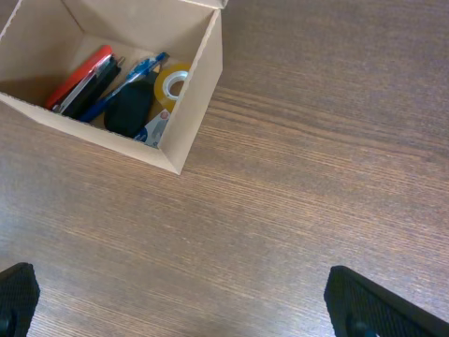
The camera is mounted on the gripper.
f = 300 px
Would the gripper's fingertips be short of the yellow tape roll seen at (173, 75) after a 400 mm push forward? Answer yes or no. no
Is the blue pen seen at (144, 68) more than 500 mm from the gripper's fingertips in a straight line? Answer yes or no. no
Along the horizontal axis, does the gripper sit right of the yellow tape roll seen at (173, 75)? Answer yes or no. yes
